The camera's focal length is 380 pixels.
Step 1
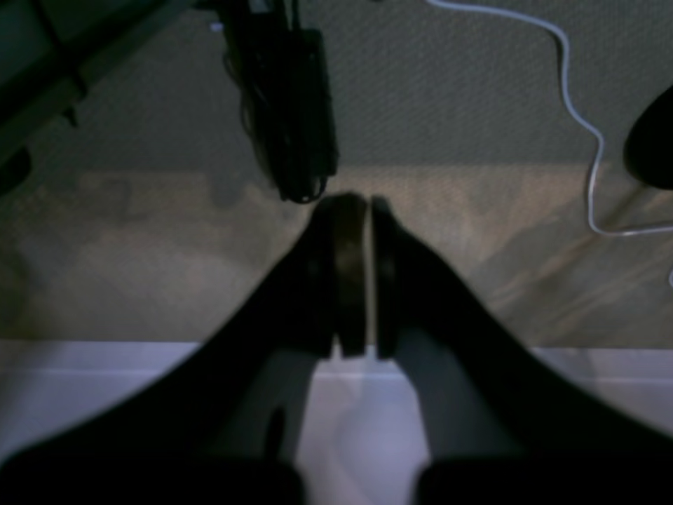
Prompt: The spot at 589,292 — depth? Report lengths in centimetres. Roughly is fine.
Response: approximately 38 centimeters

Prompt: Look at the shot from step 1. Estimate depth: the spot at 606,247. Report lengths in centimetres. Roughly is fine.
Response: approximately 34 centimeters

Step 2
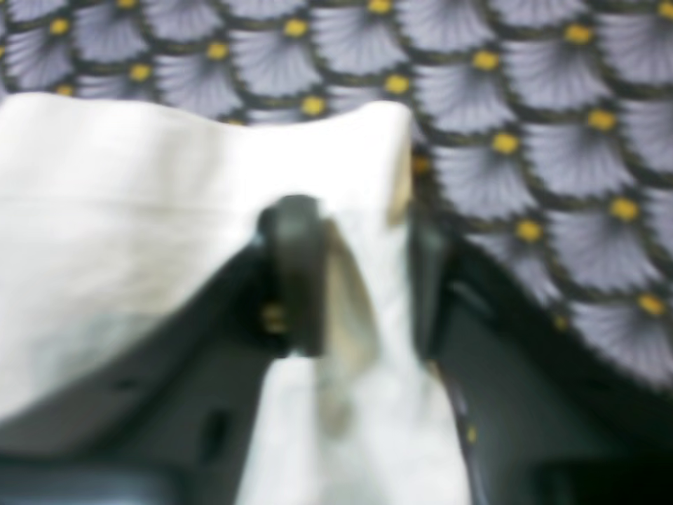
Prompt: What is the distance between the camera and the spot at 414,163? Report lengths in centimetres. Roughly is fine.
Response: approximately 12 centimeters

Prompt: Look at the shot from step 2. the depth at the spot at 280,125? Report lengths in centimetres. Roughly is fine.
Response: approximately 12 centimeters

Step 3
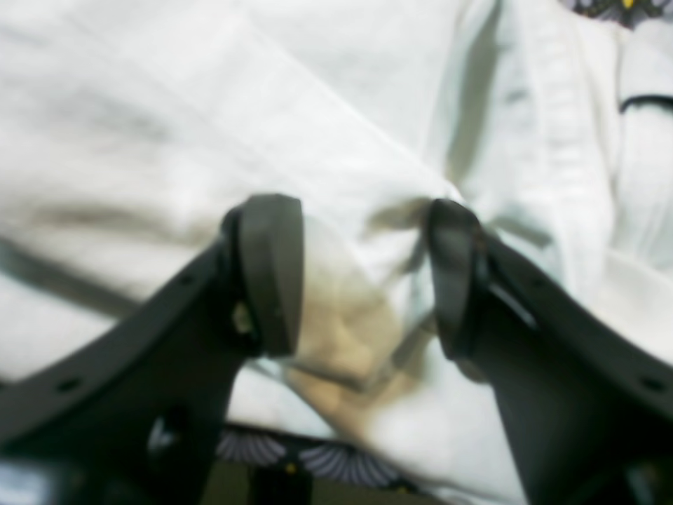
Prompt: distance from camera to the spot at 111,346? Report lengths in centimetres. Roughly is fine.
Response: approximately 6 centimeters

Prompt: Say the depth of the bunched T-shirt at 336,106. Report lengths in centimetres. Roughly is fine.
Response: approximately 12 centimeters

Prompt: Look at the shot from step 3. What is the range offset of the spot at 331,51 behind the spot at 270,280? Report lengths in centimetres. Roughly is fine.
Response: approximately 4 centimeters

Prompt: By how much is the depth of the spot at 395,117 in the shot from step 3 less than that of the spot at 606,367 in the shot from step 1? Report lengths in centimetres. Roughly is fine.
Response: 32 centimeters

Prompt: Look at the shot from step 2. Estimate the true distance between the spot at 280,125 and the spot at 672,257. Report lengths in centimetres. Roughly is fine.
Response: approximately 12 centimeters

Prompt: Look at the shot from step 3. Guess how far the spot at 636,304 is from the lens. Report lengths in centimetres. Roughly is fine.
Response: approximately 11 centimeters

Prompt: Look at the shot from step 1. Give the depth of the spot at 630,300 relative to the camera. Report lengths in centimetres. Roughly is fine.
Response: approximately 39 centimeters

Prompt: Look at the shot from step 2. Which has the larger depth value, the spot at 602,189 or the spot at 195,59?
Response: the spot at 195,59

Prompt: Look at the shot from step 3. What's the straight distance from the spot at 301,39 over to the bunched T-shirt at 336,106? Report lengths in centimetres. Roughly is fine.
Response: approximately 3 centimeters

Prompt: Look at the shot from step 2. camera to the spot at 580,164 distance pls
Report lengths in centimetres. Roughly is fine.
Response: approximately 11 centimeters

